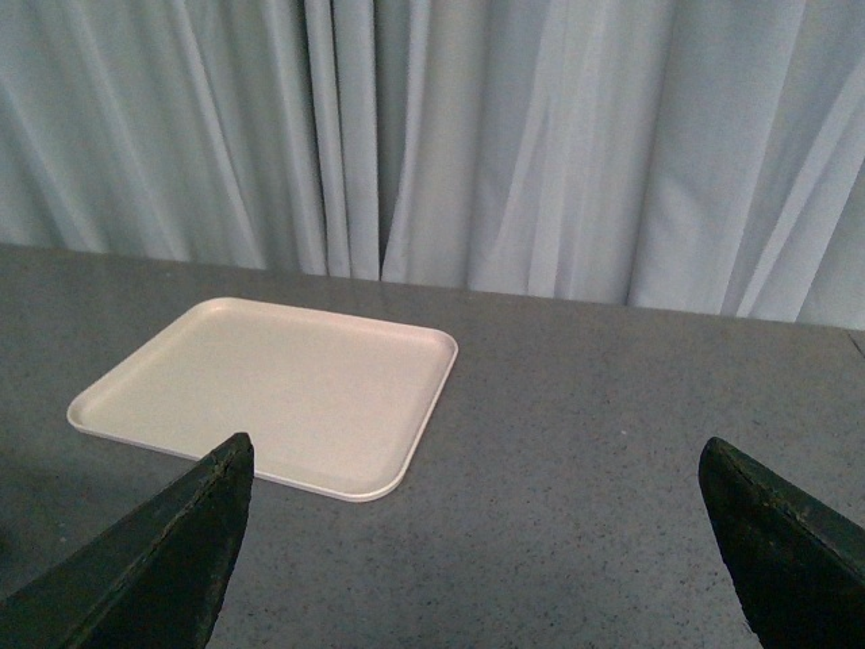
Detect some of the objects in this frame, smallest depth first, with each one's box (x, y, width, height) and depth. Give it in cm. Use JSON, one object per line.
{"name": "beige plastic tray", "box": [68, 297, 390, 205], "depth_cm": 47.9}
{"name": "white curtain", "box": [0, 0, 865, 329], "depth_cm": 51.1}

